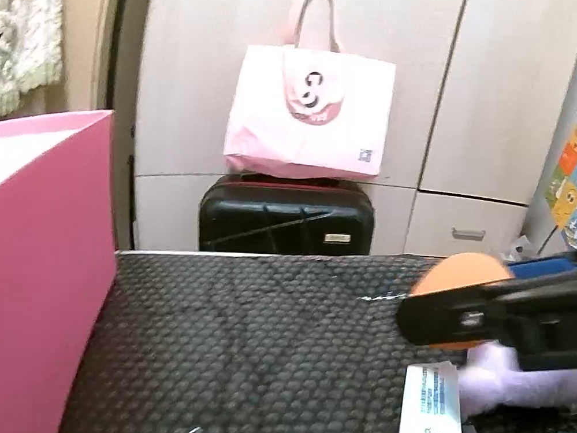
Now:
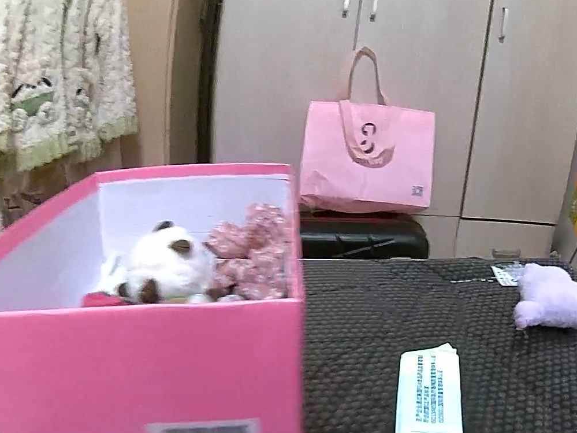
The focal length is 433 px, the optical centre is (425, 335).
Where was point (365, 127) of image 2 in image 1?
[310, 77]
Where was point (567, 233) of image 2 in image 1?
[541, 217]
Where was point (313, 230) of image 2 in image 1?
[240, 198]
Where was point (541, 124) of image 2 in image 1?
[522, 90]
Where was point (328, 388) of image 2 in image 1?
out of view
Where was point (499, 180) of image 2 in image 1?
[466, 149]
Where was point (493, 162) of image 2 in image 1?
[461, 129]
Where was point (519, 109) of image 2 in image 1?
[498, 71]
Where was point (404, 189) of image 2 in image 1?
[349, 153]
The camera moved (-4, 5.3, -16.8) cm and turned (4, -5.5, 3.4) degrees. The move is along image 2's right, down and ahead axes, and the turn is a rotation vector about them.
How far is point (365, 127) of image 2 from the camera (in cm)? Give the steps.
Same point in image 1: (310, 77)
Lens distortion: too large to triangulate
Depth ≈ 93.6 cm
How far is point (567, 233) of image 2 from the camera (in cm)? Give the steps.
Same point in image 1: (541, 217)
Lens distortion: too large to triangulate
Depth ≈ 127.6 cm
